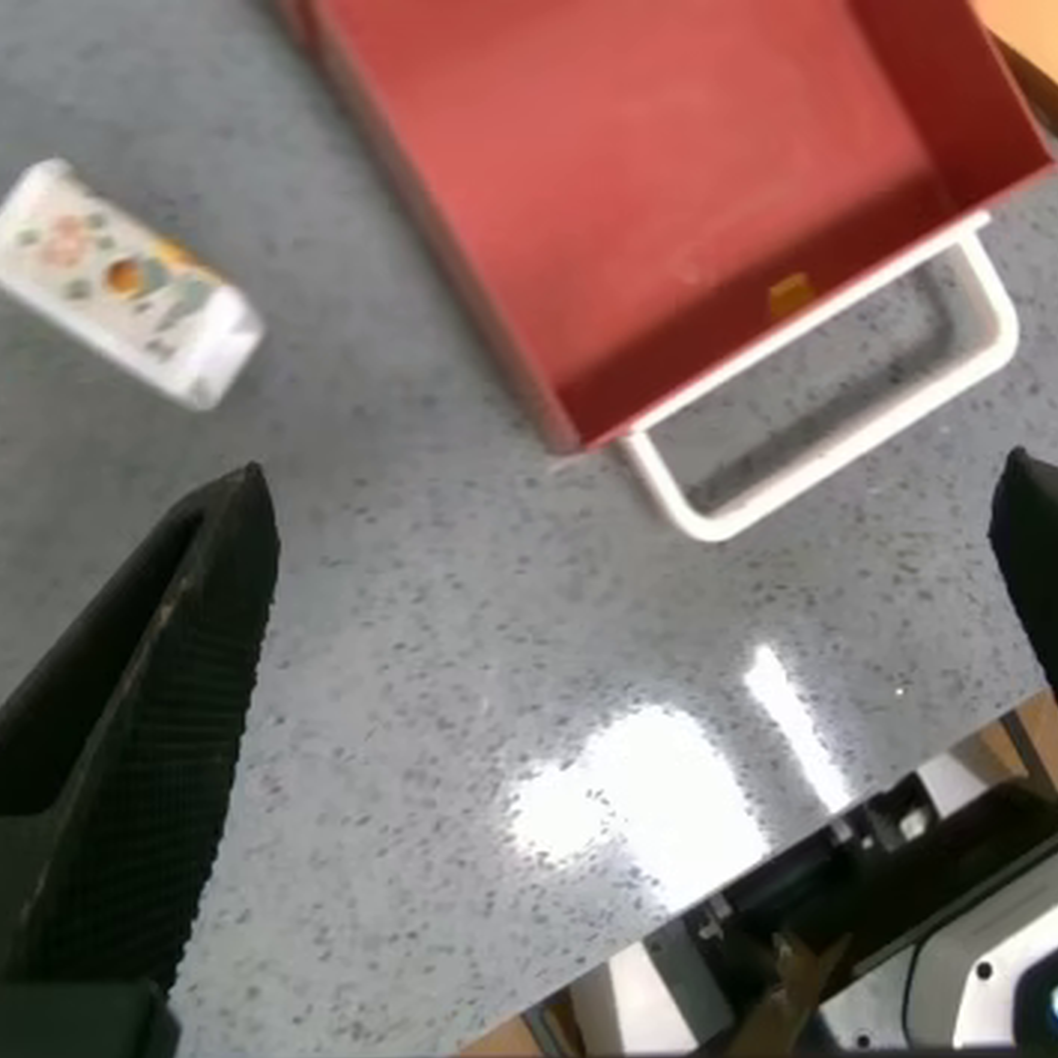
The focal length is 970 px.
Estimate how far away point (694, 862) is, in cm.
36.9
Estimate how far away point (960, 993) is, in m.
0.417
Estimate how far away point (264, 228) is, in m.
0.351
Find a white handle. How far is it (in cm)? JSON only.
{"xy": [927, 393], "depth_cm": 34.7}
